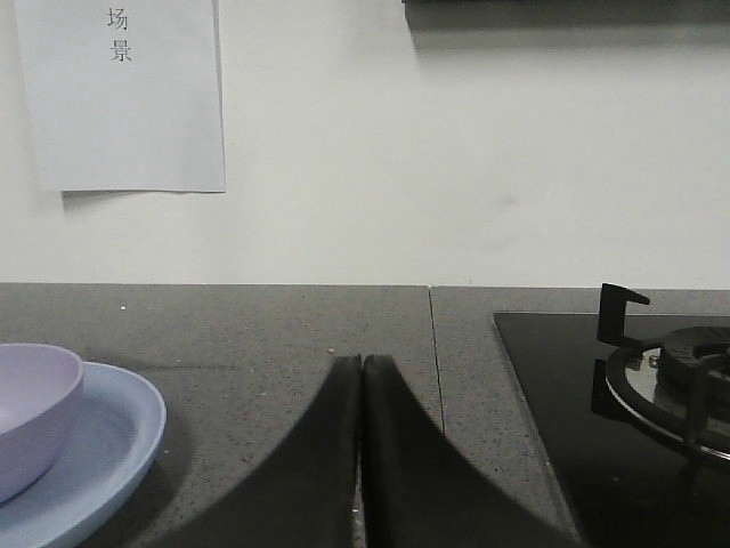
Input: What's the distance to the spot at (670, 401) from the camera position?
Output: Approximately 376 millimeters
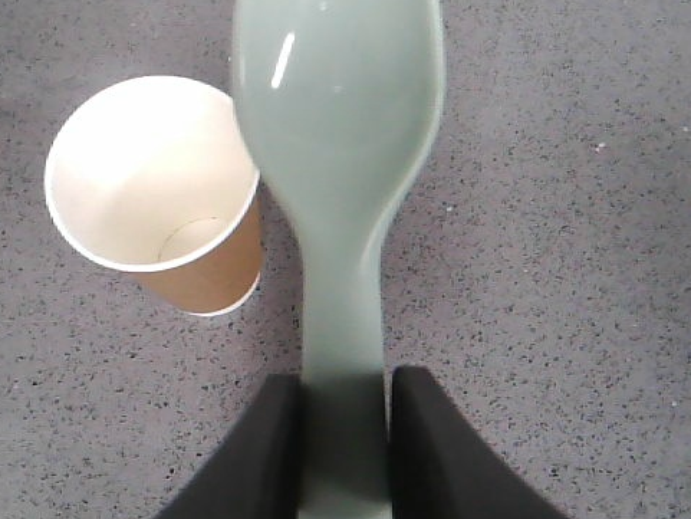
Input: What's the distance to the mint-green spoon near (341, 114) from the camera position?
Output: Approximately 155 millimeters
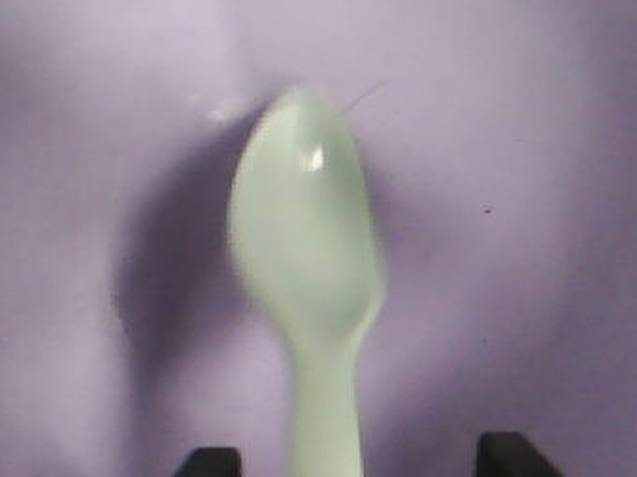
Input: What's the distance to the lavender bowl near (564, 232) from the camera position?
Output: Approximately 177 millimeters
